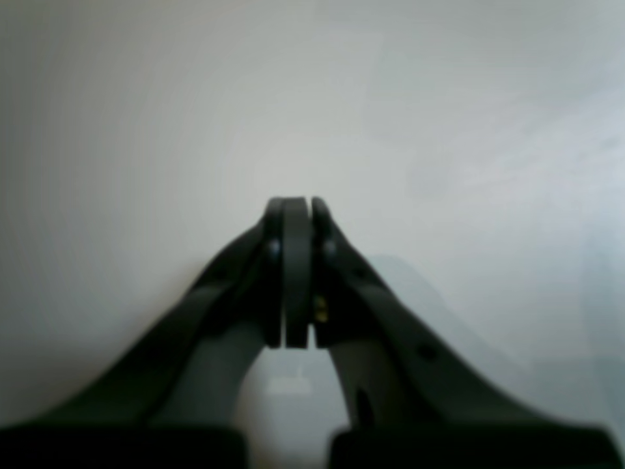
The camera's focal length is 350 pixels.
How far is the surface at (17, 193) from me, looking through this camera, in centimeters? It's 24.9 centimeters away.
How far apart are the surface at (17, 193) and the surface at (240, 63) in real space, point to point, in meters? Roughly 0.193 meters in a straight line.
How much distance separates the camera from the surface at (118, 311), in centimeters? Around 21.5 centimeters.
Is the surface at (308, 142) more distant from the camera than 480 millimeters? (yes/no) no
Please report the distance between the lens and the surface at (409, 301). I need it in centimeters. 17.0 centimeters from the camera.
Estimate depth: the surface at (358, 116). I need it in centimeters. The camera is 18.7 centimeters from the surface at (358, 116).
